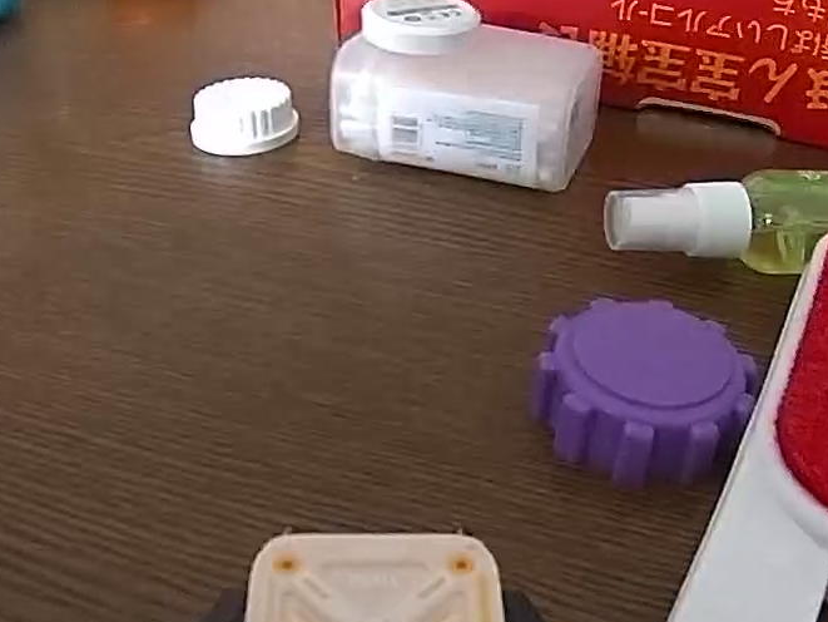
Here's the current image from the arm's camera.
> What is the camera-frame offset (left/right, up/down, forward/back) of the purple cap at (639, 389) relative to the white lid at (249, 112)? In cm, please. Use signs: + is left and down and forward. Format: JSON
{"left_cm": -10.5, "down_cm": 10.1, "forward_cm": -12.5}
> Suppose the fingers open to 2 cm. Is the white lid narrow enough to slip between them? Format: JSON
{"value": false}
